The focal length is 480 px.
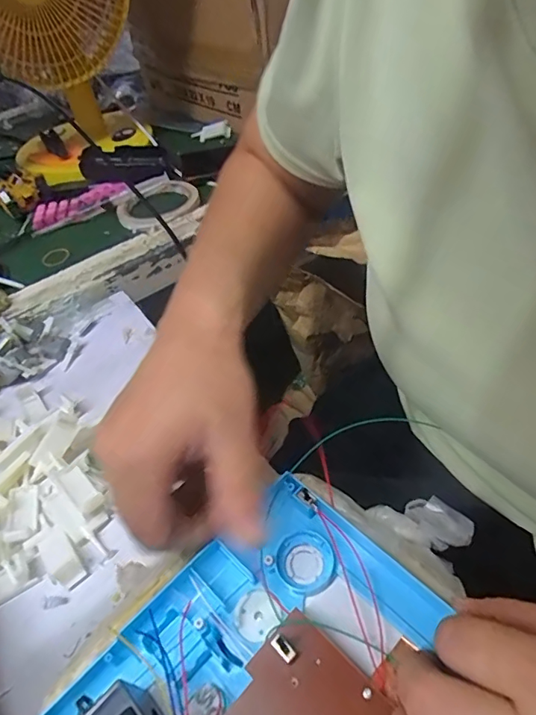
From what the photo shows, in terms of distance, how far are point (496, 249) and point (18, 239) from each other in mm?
538

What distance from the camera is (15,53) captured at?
54.4 centimetres

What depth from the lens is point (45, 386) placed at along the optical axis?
0.41 metres

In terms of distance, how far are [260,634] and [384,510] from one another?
0.09m

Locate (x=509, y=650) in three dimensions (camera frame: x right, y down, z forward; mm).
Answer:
(85, 103, 169)

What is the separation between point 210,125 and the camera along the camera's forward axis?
27.29 inches

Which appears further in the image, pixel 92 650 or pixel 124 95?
pixel 124 95

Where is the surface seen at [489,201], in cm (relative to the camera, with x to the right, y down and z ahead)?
(9.3, -6.5, 20.1)

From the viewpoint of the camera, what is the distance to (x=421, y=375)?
258mm

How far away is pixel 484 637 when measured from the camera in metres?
0.18

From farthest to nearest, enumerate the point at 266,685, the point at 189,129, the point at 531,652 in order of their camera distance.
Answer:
1. the point at 189,129
2. the point at 266,685
3. the point at 531,652

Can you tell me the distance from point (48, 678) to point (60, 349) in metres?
0.25

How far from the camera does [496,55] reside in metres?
0.18

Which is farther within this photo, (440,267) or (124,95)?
(124,95)

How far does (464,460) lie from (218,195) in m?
0.26

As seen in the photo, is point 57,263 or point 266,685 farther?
point 57,263

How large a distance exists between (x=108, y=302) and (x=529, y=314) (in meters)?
0.38

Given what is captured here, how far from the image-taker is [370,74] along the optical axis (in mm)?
226

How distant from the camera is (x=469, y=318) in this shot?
0.722 feet

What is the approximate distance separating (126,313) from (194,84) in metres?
0.41

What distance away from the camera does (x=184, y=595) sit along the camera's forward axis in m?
0.24

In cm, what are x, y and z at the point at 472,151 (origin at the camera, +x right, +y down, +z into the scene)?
(8.6, -8.6, 20.1)

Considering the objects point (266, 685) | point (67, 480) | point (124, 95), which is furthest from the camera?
point (124, 95)
